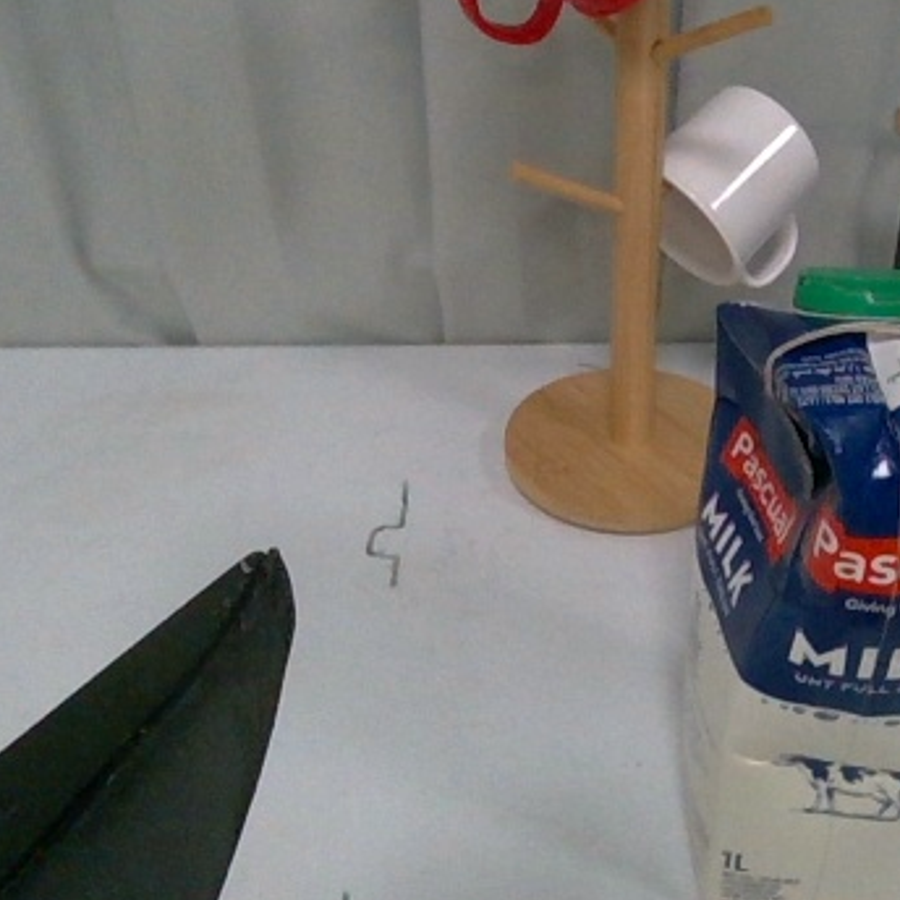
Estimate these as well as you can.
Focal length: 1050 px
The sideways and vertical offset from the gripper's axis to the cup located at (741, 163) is 5.2 cm right and 9.2 cm down.
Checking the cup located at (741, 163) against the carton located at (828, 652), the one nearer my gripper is the carton.
